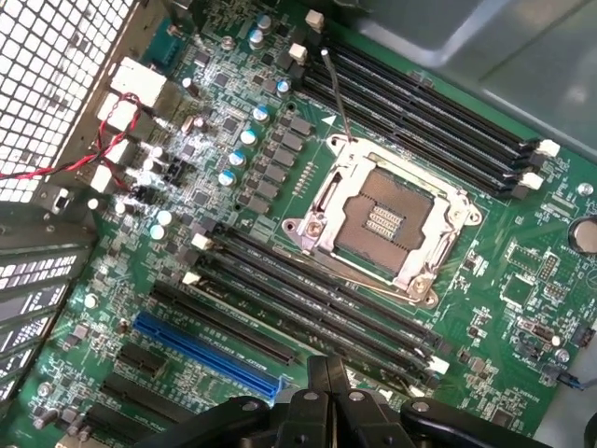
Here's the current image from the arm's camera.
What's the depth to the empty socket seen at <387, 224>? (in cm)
21.8 centimetres
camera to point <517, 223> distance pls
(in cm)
22.0 centimetres
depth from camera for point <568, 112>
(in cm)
19.4 centimetres
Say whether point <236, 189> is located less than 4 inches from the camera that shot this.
no
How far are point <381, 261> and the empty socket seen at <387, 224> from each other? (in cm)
2.2 centimetres
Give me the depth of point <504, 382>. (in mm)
221 millimetres
